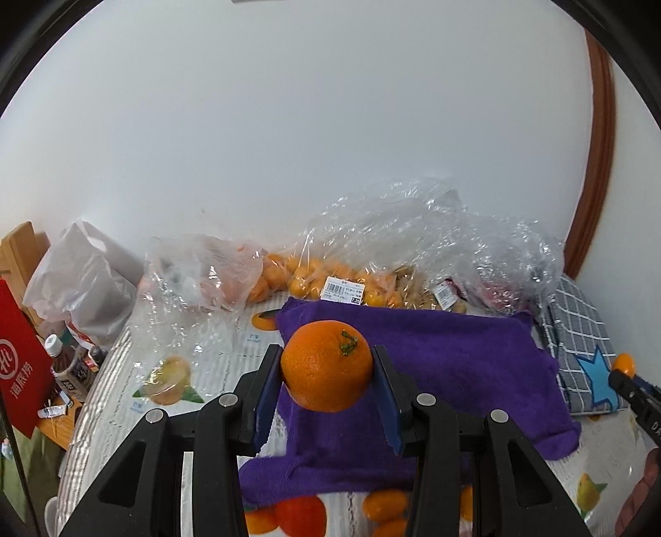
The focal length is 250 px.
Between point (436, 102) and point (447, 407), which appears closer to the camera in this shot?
point (447, 407)

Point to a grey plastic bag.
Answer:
(82,285)

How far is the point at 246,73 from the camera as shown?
272mm

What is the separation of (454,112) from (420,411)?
453 millimetres

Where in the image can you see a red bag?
(20, 368)

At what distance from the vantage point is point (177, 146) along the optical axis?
32.5 centimetres

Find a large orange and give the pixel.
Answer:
(326, 365)

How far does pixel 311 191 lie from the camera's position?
0.39 metres

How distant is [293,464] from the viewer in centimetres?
15.1

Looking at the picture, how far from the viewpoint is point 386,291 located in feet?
1.17

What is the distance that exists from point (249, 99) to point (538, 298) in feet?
1.87

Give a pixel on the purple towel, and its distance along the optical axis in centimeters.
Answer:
(454,364), 28.7 centimeters

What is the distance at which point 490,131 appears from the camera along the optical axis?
32.9 centimetres

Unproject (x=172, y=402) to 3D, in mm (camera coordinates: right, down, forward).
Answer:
(-160, 122, 211)

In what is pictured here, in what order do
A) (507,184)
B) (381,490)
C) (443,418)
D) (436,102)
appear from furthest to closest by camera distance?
1. (507,184)
2. (436,102)
3. (381,490)
4. (443,418)

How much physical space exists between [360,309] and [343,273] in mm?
77

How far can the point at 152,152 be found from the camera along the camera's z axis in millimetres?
322

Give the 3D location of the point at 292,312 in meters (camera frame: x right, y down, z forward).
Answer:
(-0.042, 0.034, 0.319)

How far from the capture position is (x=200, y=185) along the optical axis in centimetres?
36.8

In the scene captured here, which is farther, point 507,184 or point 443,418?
point 507,184

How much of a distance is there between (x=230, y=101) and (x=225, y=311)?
317mm
